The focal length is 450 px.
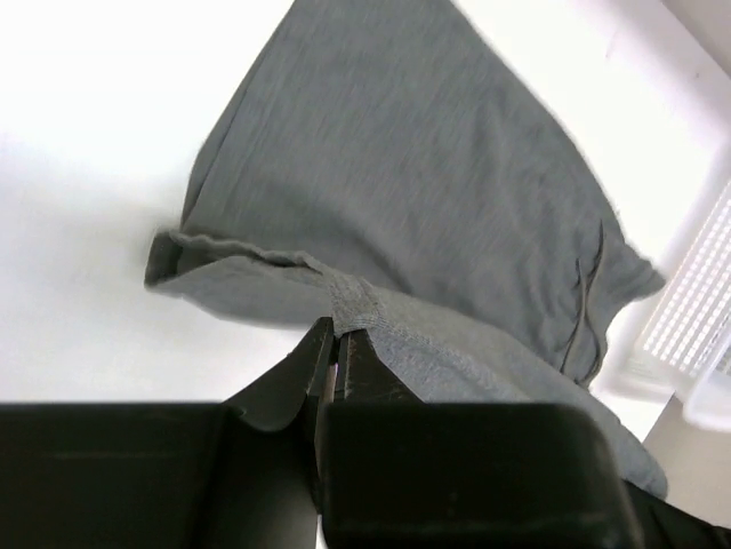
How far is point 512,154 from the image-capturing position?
1.311 feet

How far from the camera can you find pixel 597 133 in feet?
1.433

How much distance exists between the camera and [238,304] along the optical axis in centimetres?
31.9

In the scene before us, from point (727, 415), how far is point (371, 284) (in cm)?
52.5

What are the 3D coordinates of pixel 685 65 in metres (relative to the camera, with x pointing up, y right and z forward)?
(0.214, 0.331, 0.446)

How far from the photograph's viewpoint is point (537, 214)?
1.423 feet

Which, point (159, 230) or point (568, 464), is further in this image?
point (159, 230)

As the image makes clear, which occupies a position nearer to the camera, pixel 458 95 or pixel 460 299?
pixel 458 95

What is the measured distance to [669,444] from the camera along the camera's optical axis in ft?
2.392

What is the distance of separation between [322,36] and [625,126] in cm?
32.4

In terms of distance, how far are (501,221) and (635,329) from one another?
306 mm

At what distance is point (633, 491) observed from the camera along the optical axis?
0.428m

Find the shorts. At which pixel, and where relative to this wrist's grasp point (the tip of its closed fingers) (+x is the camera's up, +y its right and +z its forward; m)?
(388, 172), offset (0.102, 0.031, 0.208)

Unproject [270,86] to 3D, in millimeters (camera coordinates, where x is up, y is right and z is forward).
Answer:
(134, -60, 310)

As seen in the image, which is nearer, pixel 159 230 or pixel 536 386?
pixel 159 230

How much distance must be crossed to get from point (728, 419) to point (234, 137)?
67.1 cm

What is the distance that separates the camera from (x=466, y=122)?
373mm

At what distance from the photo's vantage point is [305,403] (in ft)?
0.262
